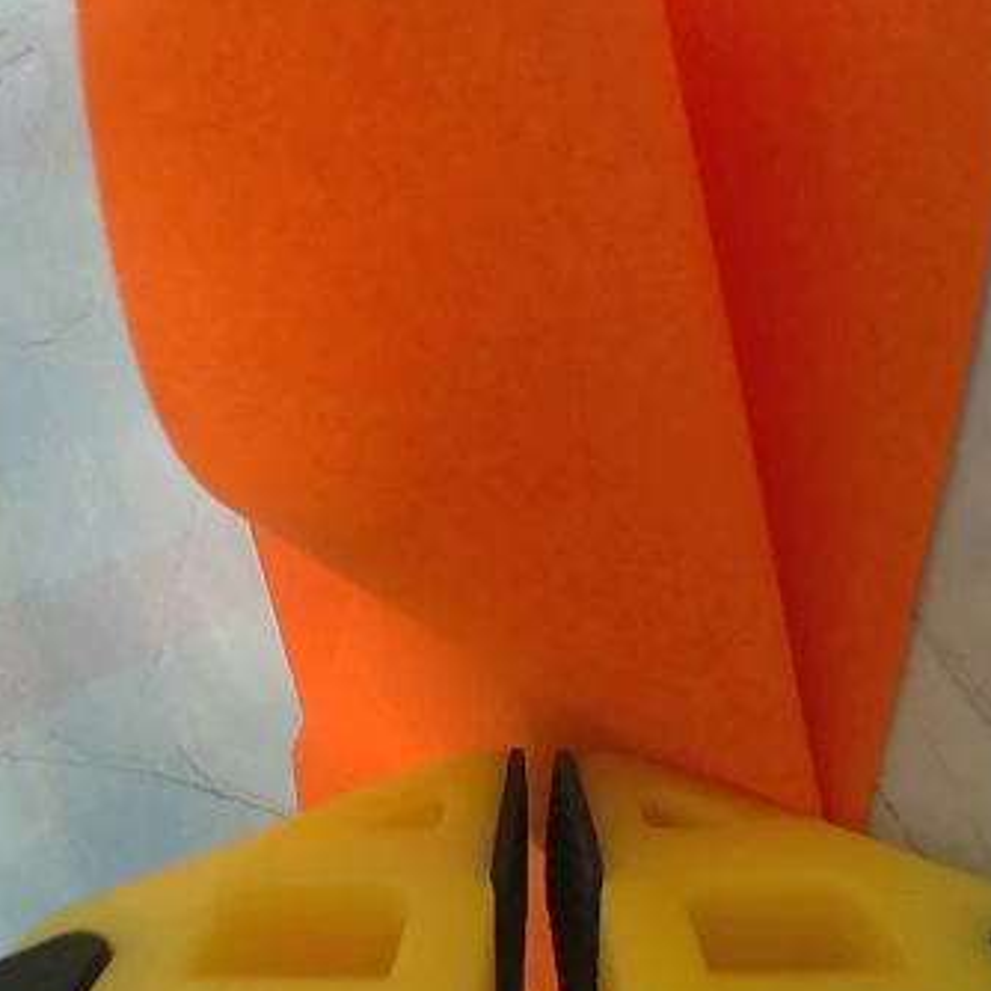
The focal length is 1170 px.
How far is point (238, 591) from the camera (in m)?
0.116
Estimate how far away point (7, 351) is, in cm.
13.3
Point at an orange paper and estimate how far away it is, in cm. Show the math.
Position in the image: (553, 238)
Edges: (105, 217), (985, 255)
Apparent size = sqrt((985 - 105)**2 + (255 - 217)**2) = 881 px
Physical size ~ 5.3 cm
Depth = focal length * physical size / apparent size = 1170 * 5.3 / 881 = 7.0 cm
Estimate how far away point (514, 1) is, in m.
0.065
